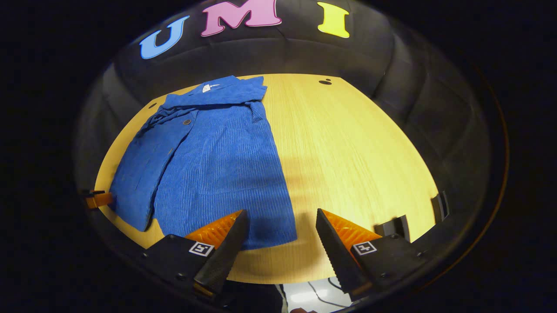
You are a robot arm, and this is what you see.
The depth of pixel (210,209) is 152 mm.
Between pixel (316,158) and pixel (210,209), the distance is 178 mm.
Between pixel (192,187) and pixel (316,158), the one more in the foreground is pixel (192,187).
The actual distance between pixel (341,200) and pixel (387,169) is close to 128 mm.
